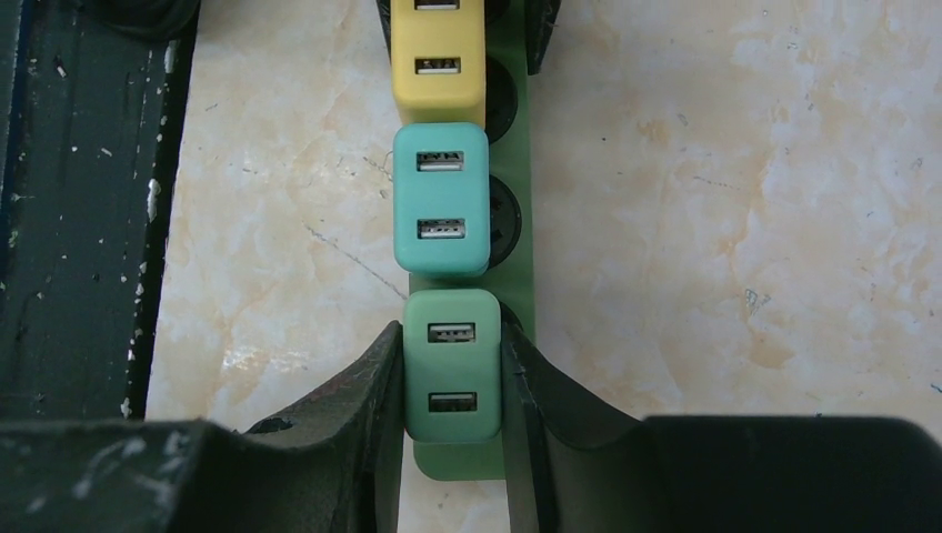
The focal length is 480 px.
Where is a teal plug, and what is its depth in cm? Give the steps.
Pixel: (440, 150)
Endpoints: (442, 123), (442, 277)
Size in the image = 277 - 123 = 154 px
True size: about 4.0 cm
Distance from the camera = focal length * true size / size in the image = 480 * 4.0 / 154 = 12.5 cm
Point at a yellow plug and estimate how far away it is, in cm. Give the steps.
Pixel: (437, 41)
Endpoints: (391, 63), (484, 63)
Size in the image = 484 - 391 = 93 px
True size: about 2.5 cm
Distance from the camera = focal length * true size / size in the image = 480 * 2.5 / 93 = 12.9 cm
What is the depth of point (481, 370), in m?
0.124
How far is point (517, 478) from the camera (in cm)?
11.5
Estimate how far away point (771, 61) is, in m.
0.212
